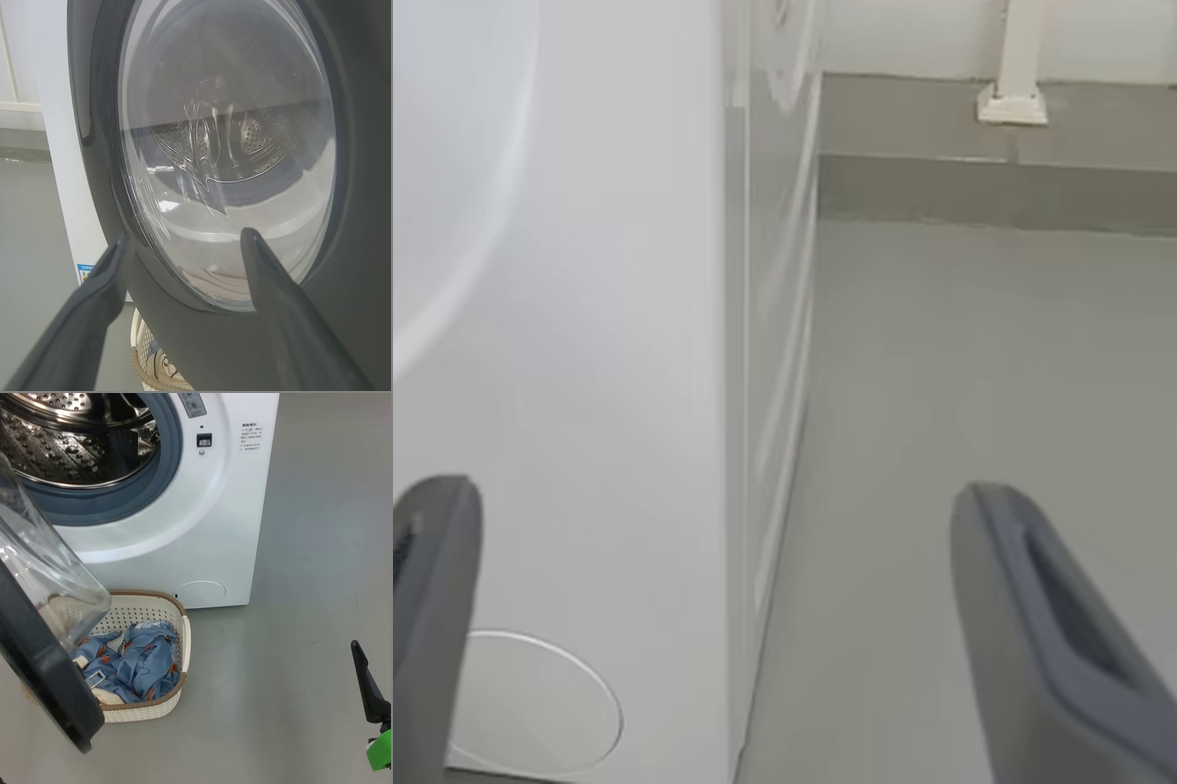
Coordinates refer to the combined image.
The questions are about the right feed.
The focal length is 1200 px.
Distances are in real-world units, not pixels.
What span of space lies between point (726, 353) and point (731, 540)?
0.328 feet

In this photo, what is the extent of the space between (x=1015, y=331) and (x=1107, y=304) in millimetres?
100

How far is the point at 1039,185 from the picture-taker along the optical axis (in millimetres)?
1168

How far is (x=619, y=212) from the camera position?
16.59 inches

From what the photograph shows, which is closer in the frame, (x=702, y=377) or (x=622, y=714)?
(x=702, y=377)

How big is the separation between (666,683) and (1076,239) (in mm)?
774

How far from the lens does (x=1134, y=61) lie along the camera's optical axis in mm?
1315

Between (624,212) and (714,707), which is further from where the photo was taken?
(714,707)

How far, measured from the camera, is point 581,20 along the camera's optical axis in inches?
15.09

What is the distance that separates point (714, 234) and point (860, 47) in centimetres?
87.5

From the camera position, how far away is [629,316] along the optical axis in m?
0.45

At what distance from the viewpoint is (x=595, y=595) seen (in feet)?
1.74

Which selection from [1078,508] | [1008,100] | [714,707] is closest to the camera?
[714,707]

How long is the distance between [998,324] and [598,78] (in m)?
0.71

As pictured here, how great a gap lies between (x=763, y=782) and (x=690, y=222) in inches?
13.62

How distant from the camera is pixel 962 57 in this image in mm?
1241

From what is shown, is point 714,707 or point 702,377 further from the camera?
point 714,707

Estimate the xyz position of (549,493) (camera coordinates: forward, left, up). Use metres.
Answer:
(0.500, 0.098, -0.042)

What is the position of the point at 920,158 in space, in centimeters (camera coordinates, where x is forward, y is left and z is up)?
(114.9, -12.6, 22.0)

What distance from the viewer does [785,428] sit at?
28.75 inches

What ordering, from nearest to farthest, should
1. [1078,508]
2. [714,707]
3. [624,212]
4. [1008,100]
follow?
[624,212]
[714,707]
[1078,508]
[1008,100]

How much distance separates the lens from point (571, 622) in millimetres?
543

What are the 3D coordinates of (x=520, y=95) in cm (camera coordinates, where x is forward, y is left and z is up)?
(41.4, 9.3, 10.4)
